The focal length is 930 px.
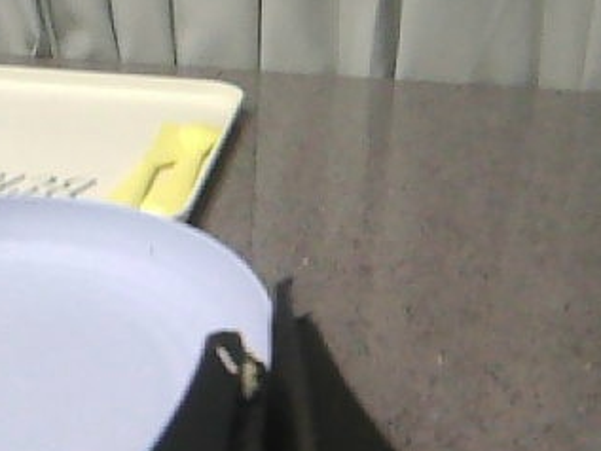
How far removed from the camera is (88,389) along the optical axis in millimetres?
334

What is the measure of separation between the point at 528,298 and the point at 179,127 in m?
0.26

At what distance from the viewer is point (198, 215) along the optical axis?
487 mm

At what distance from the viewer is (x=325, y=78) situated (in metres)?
0.76

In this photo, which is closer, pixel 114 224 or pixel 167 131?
pixel 114 224

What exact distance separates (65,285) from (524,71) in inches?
18.54

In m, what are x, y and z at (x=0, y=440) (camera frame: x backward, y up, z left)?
(-0.307, -0.070, 0.098)

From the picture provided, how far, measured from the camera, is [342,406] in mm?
94

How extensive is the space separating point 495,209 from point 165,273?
0.687 ft

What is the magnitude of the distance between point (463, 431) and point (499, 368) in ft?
0.15

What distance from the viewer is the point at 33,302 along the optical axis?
15.19 inches

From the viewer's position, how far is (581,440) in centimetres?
32.8

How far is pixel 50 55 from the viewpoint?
0.78m

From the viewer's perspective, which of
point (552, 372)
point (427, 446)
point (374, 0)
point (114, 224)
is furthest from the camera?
point (374, 0)

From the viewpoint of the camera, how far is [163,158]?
0.54m

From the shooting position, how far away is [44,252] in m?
0.40

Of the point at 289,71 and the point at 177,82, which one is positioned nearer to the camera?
the point at 177,82

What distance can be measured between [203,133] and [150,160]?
0.164 feet

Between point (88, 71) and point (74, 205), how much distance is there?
367 mm

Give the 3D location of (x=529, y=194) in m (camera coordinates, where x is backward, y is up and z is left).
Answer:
(-0.538, 0.018, -0.129)

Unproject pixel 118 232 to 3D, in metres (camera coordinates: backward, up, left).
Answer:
(-0.401, -0.003, 0.079)

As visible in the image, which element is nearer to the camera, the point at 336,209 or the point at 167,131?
the point at 336,209

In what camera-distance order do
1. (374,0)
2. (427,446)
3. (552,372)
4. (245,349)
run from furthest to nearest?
(374,0) > (552,372) > (427,446) > (245,349)
